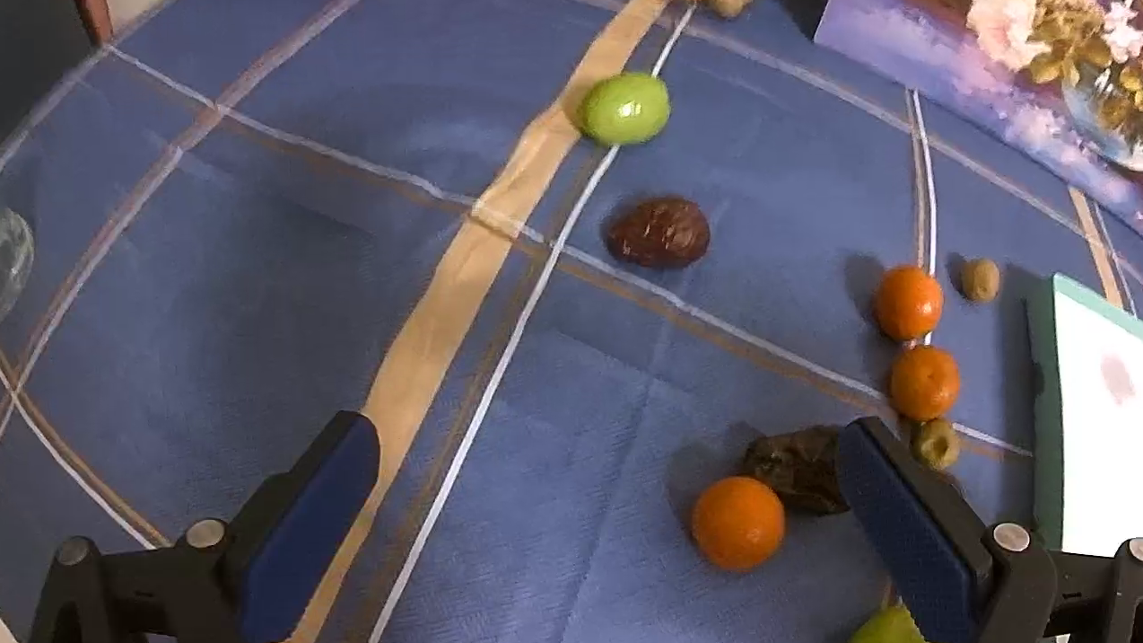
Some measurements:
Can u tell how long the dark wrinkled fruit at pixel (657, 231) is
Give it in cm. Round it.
5 cm
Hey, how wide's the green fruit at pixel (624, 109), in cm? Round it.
5 cm
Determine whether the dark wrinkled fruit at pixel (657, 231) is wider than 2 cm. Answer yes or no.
Yes
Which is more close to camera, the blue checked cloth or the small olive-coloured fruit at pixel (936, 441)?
The small olive-coloured fruit
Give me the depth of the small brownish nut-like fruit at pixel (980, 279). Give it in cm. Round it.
27 cm
